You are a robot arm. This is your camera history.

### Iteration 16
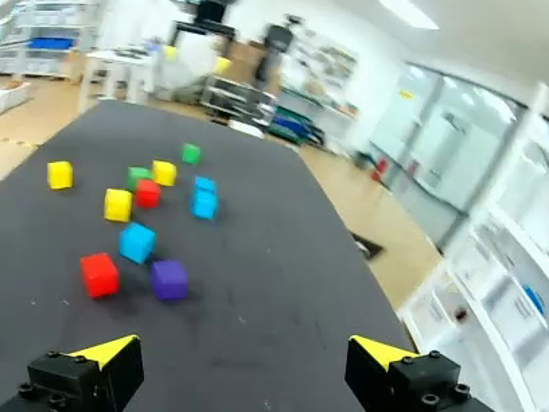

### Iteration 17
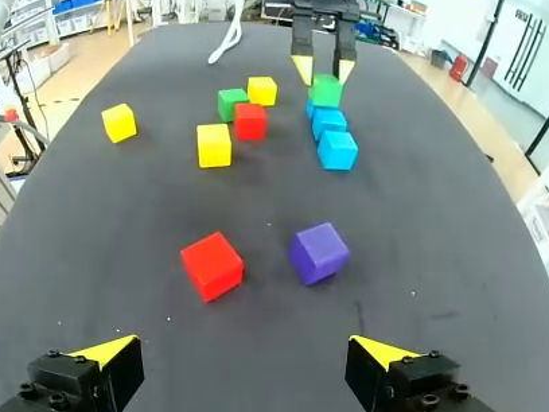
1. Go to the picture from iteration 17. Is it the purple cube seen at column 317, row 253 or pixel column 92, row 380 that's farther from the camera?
The purple cube seen at column 317, row 253.
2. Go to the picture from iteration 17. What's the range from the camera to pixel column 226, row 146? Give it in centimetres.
Approximately 25.5cm.
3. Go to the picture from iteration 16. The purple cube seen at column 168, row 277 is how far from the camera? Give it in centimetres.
Approximately 26.9cm.
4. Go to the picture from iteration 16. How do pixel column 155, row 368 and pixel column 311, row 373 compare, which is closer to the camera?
Pixel column 155, row 368.
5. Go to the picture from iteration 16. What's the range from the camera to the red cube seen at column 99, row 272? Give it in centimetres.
Approximately 23.4cm.
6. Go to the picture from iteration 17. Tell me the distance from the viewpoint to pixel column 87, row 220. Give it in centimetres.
Approximately 21.5cm.
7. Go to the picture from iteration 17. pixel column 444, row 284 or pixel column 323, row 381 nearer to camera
Pixel column 323, row 381.
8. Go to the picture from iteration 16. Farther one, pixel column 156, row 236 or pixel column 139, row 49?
Pixel column 139, row 49.
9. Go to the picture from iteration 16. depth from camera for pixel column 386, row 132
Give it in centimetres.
Approximately 471.2cm.
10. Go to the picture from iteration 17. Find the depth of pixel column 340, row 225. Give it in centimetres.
Approximately 24.3cm.
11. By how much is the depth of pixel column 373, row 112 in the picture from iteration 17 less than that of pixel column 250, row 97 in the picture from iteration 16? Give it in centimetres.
226.1cm.
